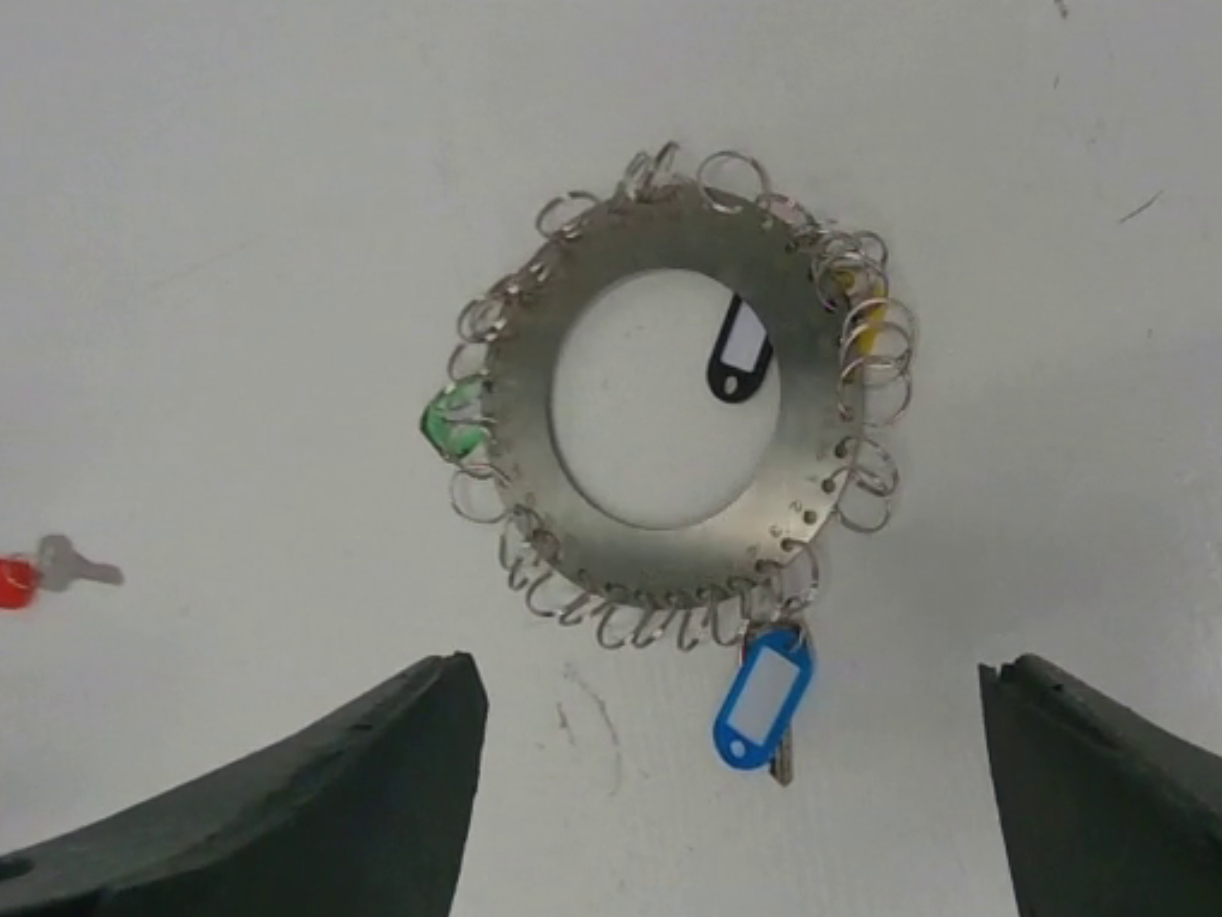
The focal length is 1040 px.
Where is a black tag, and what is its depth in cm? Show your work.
Location: (740, 361)
Edge pixels: (725, 402), (755, 319)
Size in the image = √((755 − 725)² + (402 − 319)²) = 88 px
True size ≈ 2.9 cm
Distance = focal length × true size / size in the image = 1040 × 2.9 / 88 = 34.3 cm
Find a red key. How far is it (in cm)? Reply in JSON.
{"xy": [6, 577], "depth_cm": 46.3}
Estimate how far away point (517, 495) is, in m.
0.371
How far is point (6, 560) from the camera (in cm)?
46.6
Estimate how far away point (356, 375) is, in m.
0.399
